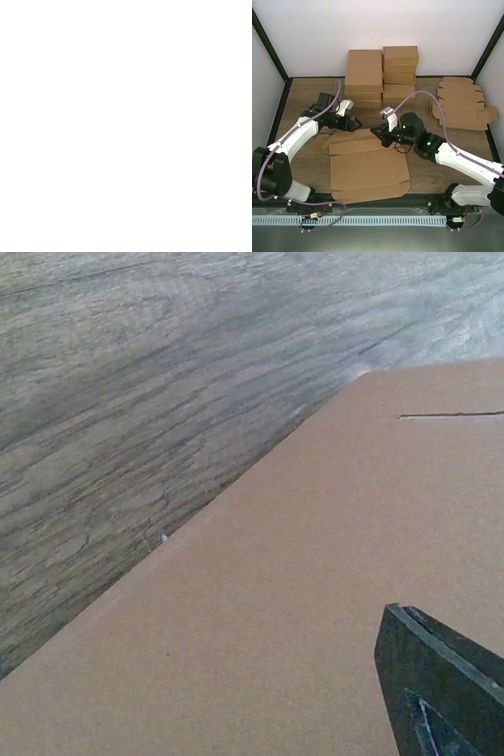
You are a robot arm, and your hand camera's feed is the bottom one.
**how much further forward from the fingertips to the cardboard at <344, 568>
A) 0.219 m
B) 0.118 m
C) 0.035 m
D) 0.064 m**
D

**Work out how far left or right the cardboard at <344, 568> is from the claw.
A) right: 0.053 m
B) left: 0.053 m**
A

